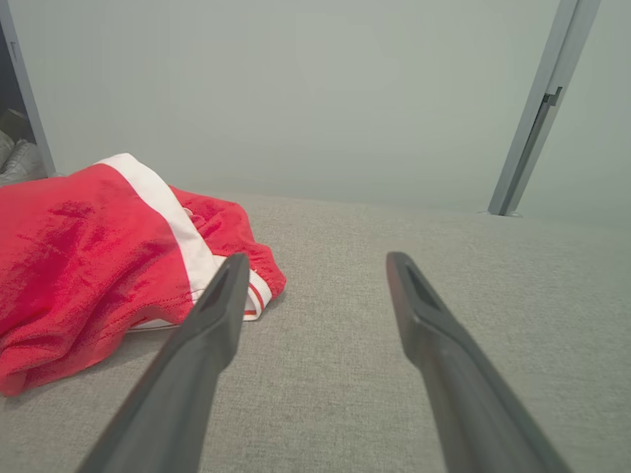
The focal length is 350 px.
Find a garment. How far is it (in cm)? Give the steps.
Location: (74, 258)
Endpoints: (25, 183), (83, 368)
Size in the image = √((83 − 25)² + (368 − 183)²) = 194 px
True size ≈ 12.7 cm
Distance from the camera = focal length × true size ÷ size in the image = 350 × 12.7 ÷ 194 = 22.9 cm
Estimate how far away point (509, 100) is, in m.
0.642
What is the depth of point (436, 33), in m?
0.592
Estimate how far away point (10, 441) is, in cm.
17.9
